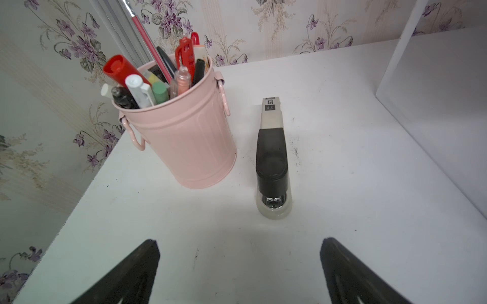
Estimate how far from the lens the pink pen cup at 183,127 is.
Answer:
14.4 cm, roughly.
Is moving up or moving down in the wrist cam view what aims the gripper at the pink pen cup at 183,127?
Answer:
The answer is up.
Relative to my fingertips, how far to the side is the pink pen cup at 183,127?
Answer:
4.8 cm to the left or so.
